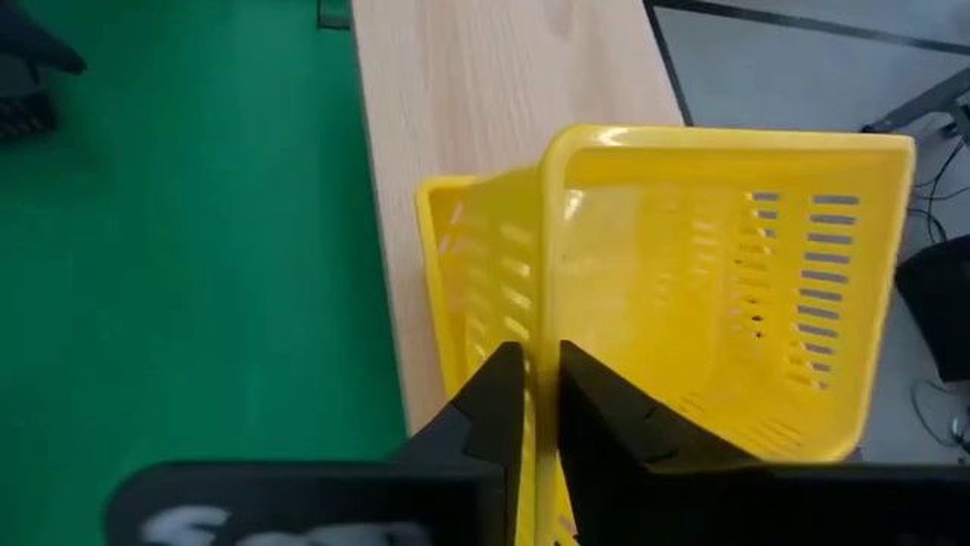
How far forward must the end effector still travel before its fingertips come level with the basket located at (685, 247)?
A) 5.3 cm
B) 9.5 cm
=> B
Do we move right or left to line up with the basket located at (685, 247)?
A) right
B) left
=> A
